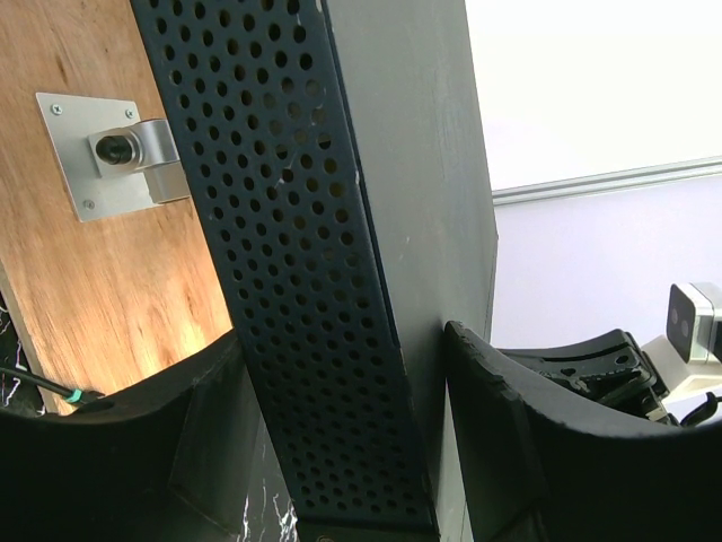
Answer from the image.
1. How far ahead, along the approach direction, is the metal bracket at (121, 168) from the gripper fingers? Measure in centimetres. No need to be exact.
The metal bracket at (121, 168) is 22 centimetres ahead.
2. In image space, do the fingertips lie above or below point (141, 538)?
The fingertips appear above point (141, 538) in the shot.
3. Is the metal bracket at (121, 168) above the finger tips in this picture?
Yes.
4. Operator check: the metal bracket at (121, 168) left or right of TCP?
Pretty sure it's left.
